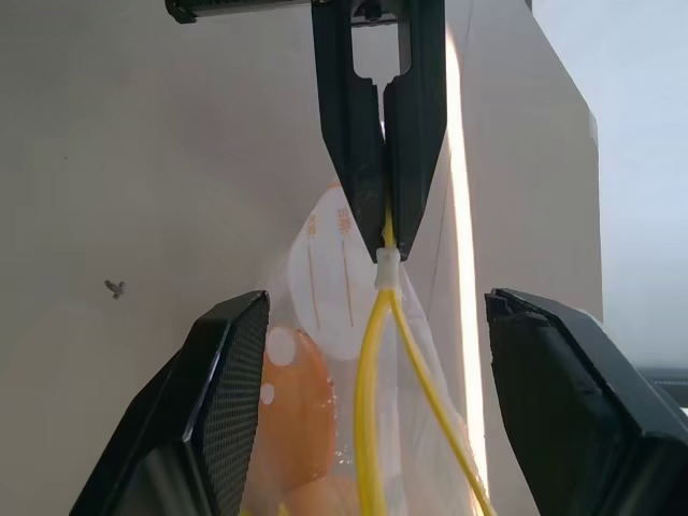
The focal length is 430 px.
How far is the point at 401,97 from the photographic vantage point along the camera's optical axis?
0.347 feet

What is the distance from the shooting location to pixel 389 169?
0.368 feet

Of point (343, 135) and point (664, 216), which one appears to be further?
point (664, 216)

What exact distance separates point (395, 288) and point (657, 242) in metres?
0.963

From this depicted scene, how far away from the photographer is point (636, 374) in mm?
62

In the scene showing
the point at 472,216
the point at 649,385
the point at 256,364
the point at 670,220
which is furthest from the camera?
the point at 670,220

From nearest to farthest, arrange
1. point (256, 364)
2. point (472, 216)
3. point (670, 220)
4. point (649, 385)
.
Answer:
point (649, 385)
point (256, 364)
point (472, 216)
point (670, 220)

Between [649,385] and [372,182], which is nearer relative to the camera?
[649,385]

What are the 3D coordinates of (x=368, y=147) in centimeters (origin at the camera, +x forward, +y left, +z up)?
(11.1, -0.8, 2.9)

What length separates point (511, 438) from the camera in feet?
0.276

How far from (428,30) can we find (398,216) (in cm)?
4.7

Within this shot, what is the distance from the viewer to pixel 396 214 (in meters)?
0.114

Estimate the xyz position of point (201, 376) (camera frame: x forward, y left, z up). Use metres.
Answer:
(0.065, 0.021, -0.018)

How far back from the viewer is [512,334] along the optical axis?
0.279 ft

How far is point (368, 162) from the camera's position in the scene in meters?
0.111

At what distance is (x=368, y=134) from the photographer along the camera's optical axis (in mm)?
111

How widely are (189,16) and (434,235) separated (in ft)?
0.879

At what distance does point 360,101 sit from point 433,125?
0.020 meters

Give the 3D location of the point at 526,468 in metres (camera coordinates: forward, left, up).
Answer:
(0.077, -0.035, -0.039)

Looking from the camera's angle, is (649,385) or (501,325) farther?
(501,325)

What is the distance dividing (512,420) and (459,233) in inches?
12.17

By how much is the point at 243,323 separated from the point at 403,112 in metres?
0.065

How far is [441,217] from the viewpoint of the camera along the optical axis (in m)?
0.363
